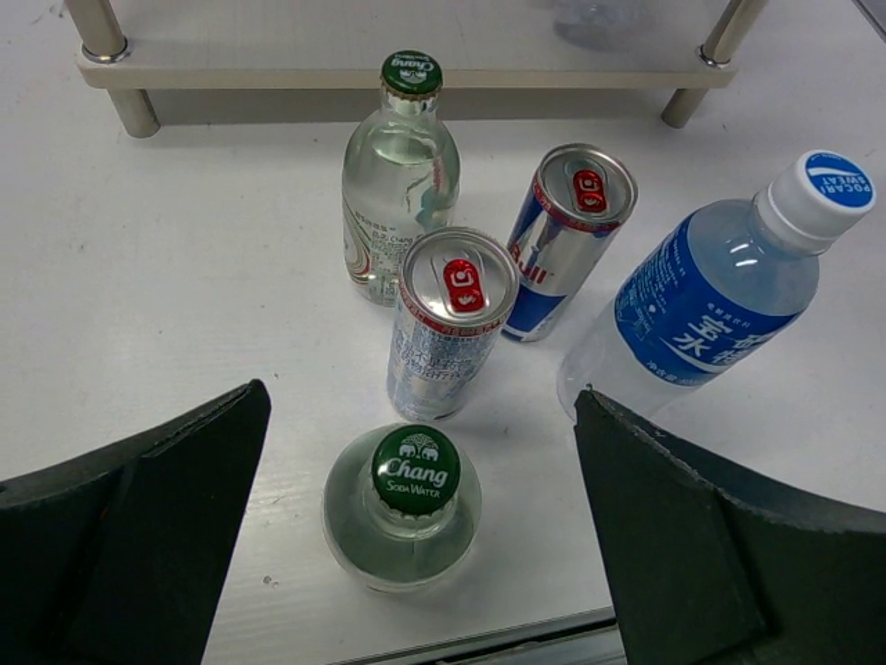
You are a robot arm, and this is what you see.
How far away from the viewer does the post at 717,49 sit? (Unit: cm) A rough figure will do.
43

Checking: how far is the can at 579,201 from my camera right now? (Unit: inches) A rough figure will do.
10

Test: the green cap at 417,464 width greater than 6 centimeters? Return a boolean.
False

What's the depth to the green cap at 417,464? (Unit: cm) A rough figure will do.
16

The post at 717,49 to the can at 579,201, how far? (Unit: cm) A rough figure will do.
28

